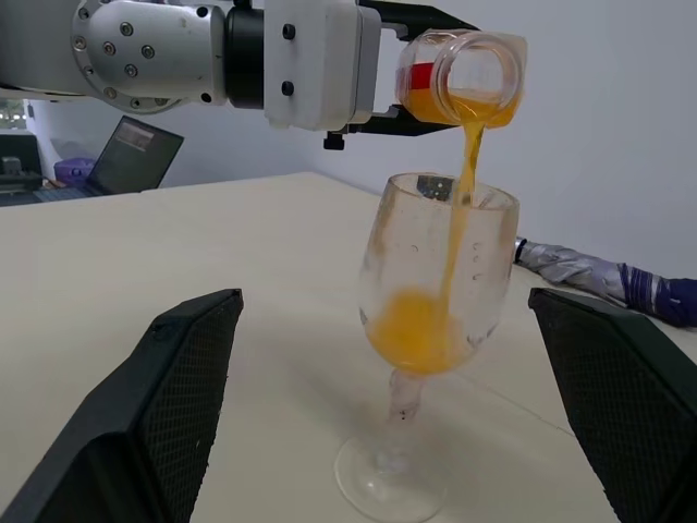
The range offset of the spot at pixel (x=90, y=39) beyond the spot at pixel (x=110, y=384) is 0.132m.
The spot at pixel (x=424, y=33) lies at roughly 0.193m from the camera.
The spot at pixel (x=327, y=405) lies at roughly 0.301m from the camera.
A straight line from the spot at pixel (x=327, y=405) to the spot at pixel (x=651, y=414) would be 0.256m long.
